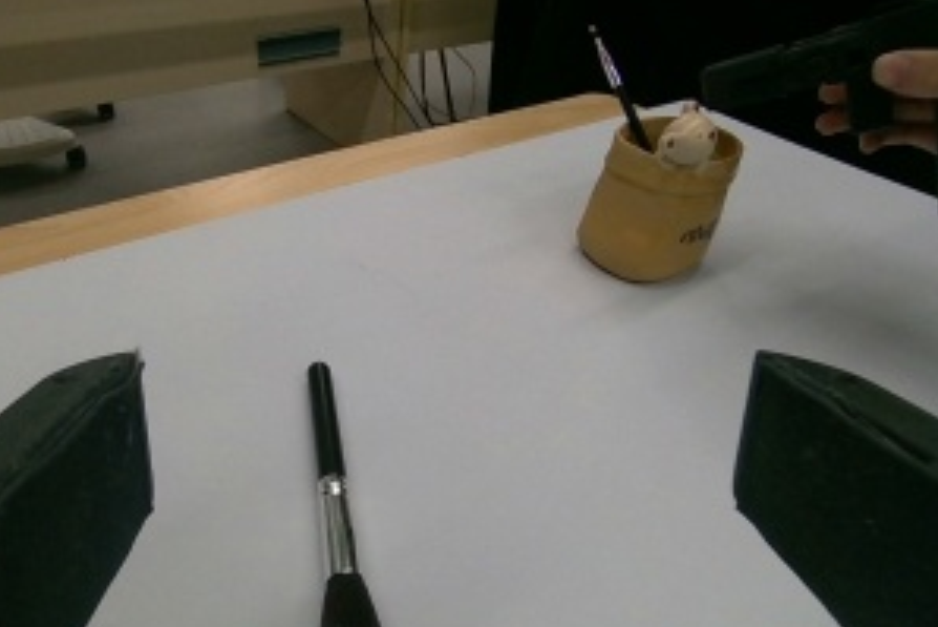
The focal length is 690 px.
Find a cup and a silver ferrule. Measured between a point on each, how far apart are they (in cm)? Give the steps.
Cup: at (656, 200), depth ~ 38.4 cm
Silver ferrule: at (332, 489), depth ~ 27.3 cm
Difference in the image plane ~ 22.5 cm
Depth difference = 38.4 - 27.3 = 11.1 cm
Total distance = sqrt(difference in the image plane**2 + depth difference**2) = sqrt(22.5**2 + 11.1**2) = 25.1 cm
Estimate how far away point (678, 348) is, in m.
0.370
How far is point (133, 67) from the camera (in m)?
1.389
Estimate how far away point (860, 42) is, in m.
0.317
